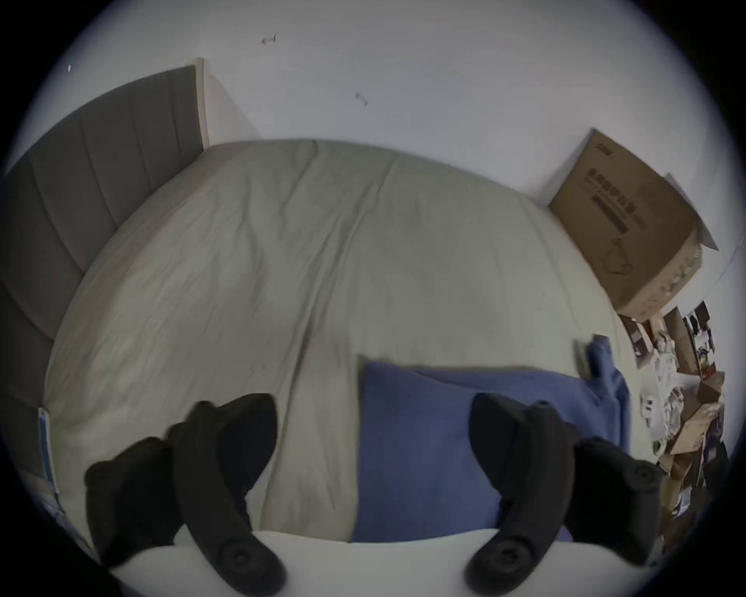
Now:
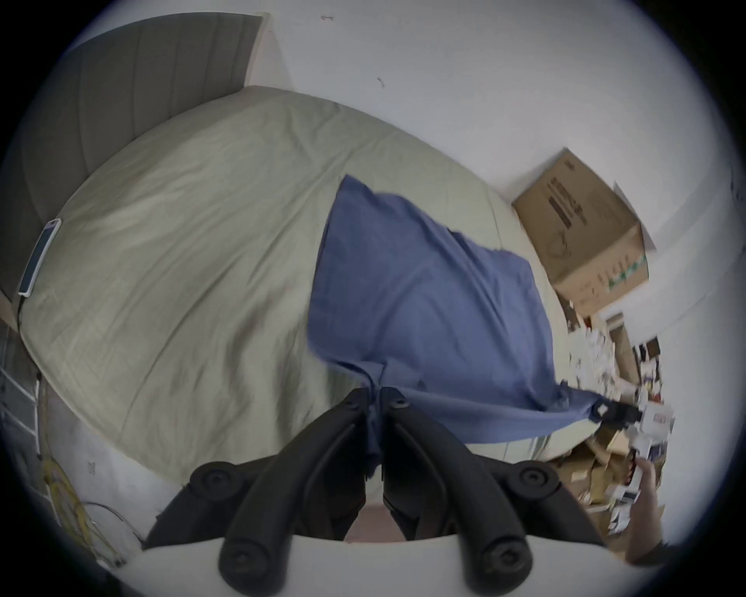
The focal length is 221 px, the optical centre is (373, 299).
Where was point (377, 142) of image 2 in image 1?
[378, 188]
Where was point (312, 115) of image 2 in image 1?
[279, 173]
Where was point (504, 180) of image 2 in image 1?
[536, 183]
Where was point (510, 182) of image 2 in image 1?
[543, 183]
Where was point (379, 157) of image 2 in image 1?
[388, 223]
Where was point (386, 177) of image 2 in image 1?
[409, 266]
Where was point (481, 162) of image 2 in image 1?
[507, 168]
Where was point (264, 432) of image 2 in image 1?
out of view
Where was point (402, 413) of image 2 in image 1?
on the gripper
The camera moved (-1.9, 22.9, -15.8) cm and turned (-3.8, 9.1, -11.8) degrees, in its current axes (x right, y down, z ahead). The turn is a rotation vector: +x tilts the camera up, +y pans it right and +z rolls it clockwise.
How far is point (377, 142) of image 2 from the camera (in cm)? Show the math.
Match in image 1: (378, 188)
Lens distortion: too large to triangulate
Depth by eye ~ 58.5 cm
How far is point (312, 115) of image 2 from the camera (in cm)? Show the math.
Match in image 1: (279, 173)
Lens distortion: too large to triangulate
Depth by eye ~ 52.9 cm
